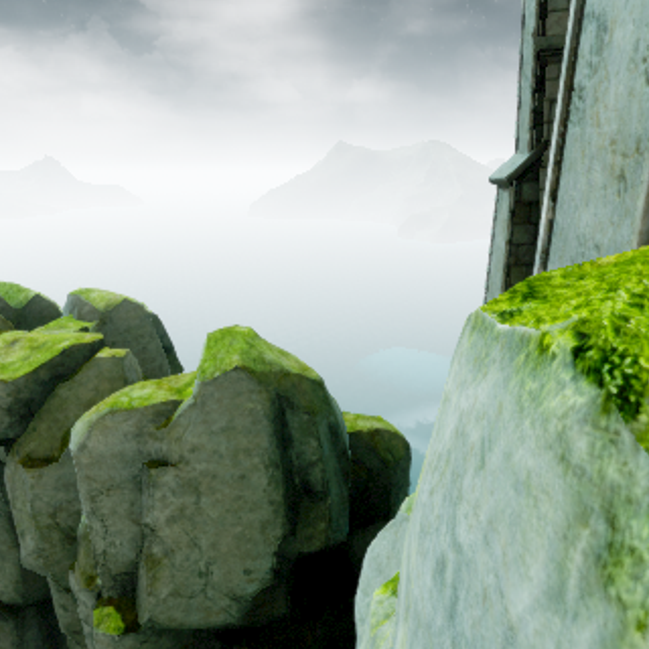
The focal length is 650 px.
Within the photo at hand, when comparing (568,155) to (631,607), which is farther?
(568,155)

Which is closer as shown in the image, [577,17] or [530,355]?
[530,355]

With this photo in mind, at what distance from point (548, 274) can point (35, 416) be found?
54.1 feet

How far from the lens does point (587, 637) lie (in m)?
0.72

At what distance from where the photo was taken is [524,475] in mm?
904

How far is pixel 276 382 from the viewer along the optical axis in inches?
492

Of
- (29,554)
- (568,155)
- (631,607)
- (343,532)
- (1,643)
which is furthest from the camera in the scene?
(1,643)

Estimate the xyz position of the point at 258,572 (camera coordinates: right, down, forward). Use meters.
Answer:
(-1.21, 4.82, 12.38)

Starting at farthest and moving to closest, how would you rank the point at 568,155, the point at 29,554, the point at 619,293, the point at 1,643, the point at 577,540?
the point at 1,643 > the point at 29,554 > the point at 568,155 > the point at 619,293 > the point at 577,540

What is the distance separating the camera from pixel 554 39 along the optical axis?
401 inches

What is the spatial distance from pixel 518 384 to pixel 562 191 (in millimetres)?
2351

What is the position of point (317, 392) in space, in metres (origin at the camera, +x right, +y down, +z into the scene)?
(-0.09, 1.45, 13.33)

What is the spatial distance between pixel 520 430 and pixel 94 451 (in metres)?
12.7

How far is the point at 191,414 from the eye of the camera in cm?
1226

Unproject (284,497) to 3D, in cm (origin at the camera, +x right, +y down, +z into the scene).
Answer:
(-70, 337, 1238)

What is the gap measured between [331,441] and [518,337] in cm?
1261

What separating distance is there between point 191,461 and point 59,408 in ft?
18.0

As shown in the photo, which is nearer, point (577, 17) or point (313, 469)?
point (577, 17)

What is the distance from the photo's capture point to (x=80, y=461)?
1269 cm

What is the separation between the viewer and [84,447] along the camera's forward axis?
1260 centimetres

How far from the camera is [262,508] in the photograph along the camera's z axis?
40.3 ft

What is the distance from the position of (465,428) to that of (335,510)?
12.5 meters

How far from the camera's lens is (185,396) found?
12722mm
